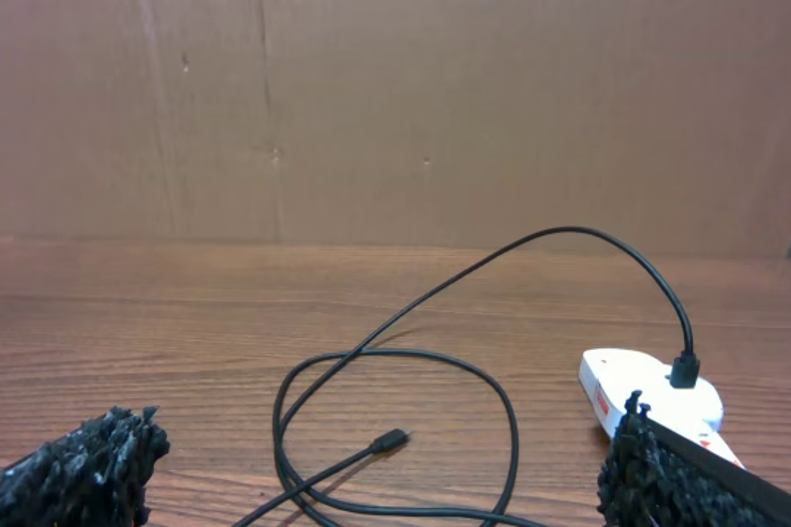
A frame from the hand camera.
[request] Distance from the end of the fingers to the black connector near (686, 368), please.
[A] 26.9 centimetres
[B] 252.7 centimetres
[C] 56.8 centimetres
[D] 119.8 centimetres
[reply] A
